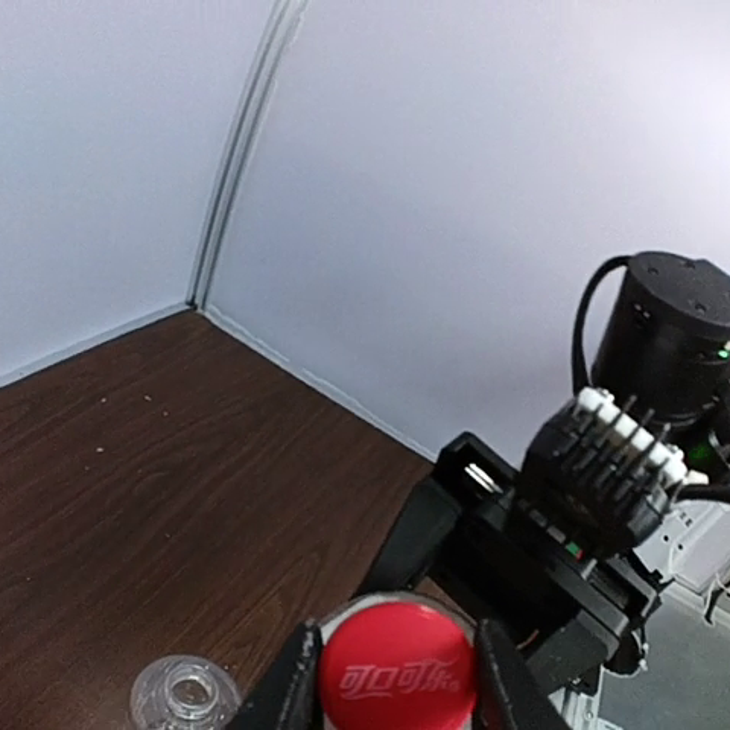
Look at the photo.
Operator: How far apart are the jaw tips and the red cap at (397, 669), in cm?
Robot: 1.5 cm
